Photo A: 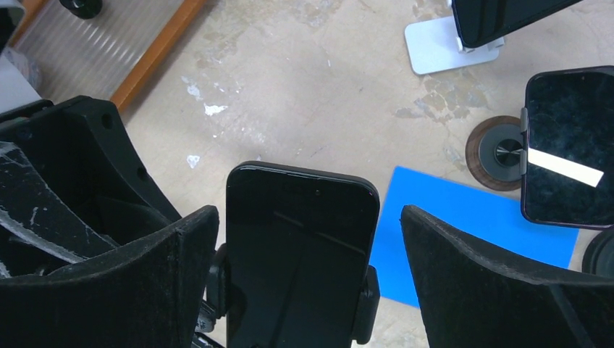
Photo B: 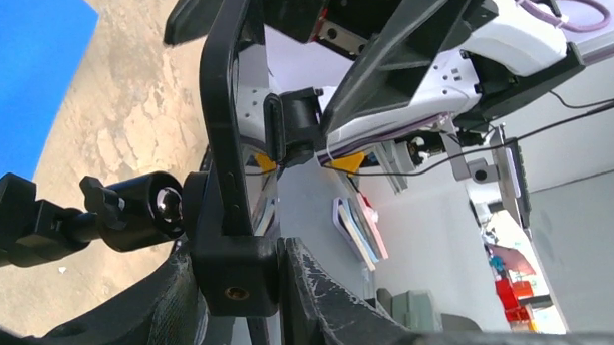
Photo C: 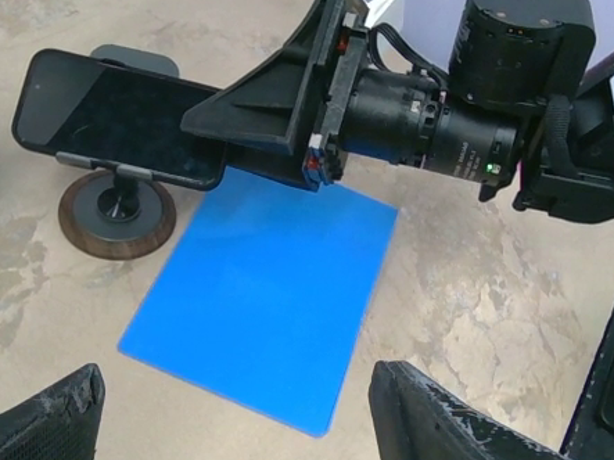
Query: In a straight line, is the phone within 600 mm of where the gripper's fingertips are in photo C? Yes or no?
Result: Yes.
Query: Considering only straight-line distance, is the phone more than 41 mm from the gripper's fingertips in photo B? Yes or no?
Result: Yes.
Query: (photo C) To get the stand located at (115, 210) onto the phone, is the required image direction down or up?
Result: Up.
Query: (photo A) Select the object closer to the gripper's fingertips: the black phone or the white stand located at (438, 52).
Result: The black phone.
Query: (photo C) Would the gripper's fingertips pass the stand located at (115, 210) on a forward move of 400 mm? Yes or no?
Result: Yes.
